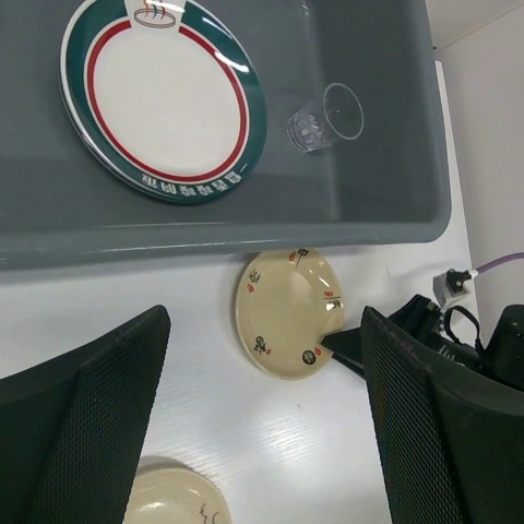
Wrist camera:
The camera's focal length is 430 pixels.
Between the cream plate @ (287, 295) and the cup, which sits farther from the robot's fingertips? Answer: cup
In image coordinates, must the cream plate @ (287, 295) move up or down to reach the patterned plate @ (162, 90)? Answer: up
For the cup, the stationary target, which direction must the patterned plate @ (162, 90) be moved horizontally in the image? Answer: right
Would moving the gripper ahead by 40 centimeters leave its fingertips short of the patterned plate @ (162, 90)? True or false? Answer: false
